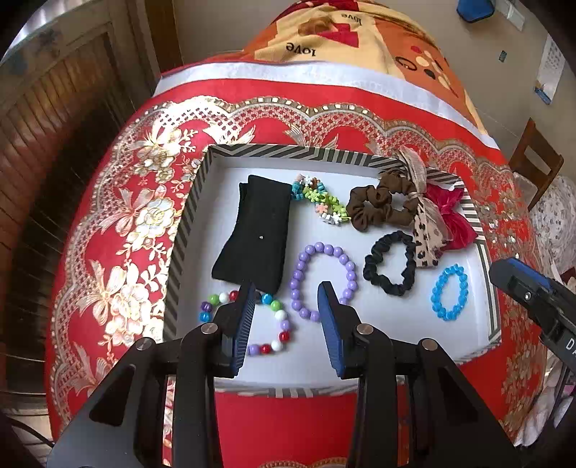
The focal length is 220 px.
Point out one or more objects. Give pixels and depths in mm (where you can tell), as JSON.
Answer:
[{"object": "brown scrunchie", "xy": [378, 207], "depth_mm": 215}, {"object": "multicolour bead bracelet", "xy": [277, 324]}, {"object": "black headband", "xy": [257, 230], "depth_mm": 184}, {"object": "wooden chair", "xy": [536, 162]}, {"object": "blue bead bracelet", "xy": [450, 297]}, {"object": "black scrunchie", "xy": [390, 266], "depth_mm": 208}]

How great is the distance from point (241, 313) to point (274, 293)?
0.305 feet

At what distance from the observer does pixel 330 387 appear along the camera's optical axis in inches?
5.39

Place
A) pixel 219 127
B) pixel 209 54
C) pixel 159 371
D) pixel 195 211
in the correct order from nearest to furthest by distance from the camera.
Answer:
pixel 159 371
pixel 195 211
pixel 219 127
pixel 209 54

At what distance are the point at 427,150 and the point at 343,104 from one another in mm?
151

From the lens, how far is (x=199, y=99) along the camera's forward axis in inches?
10.64

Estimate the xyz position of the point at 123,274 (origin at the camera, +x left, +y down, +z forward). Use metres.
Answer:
(0.172, 0.041, 0.188)

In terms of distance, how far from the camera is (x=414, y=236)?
0.209m

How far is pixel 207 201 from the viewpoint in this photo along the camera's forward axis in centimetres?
21.9

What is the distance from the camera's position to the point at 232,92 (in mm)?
271

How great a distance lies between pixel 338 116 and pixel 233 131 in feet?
0.472

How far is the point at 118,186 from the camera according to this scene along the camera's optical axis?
23.8 cm

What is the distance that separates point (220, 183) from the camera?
9.32 inches

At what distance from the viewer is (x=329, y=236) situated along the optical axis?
219 mm

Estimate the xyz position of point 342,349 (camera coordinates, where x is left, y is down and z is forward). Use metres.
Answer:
(-0.021, 0.041, 0.071)

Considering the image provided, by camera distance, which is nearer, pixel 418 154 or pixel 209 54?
pixel 418 154

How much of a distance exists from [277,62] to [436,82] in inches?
12.63
